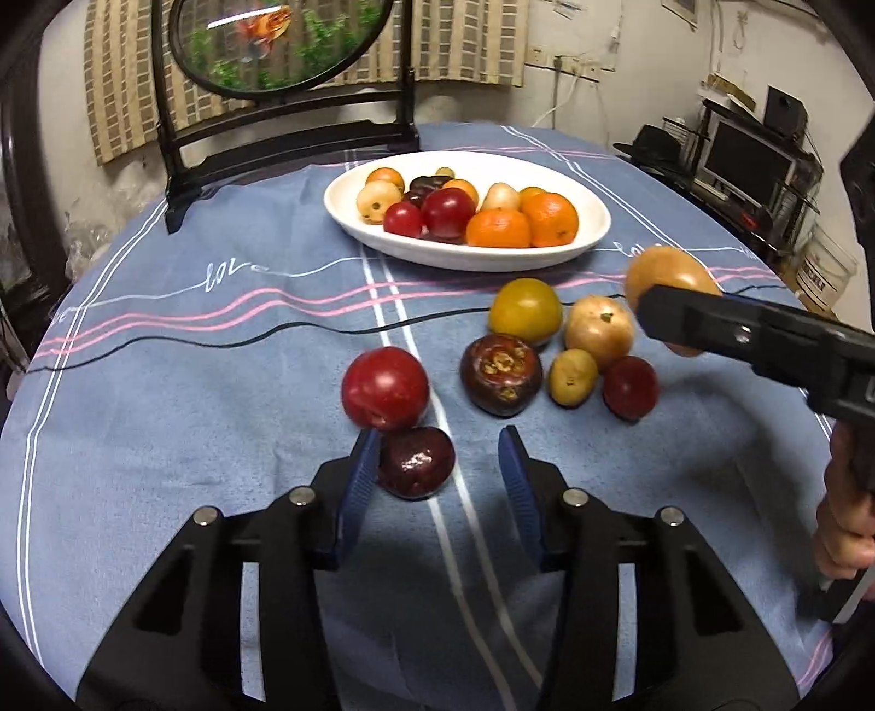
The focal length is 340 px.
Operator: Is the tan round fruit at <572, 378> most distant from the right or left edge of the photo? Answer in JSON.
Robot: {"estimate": "left"}
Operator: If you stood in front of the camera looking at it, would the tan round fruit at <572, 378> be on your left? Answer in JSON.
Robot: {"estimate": "yes"}
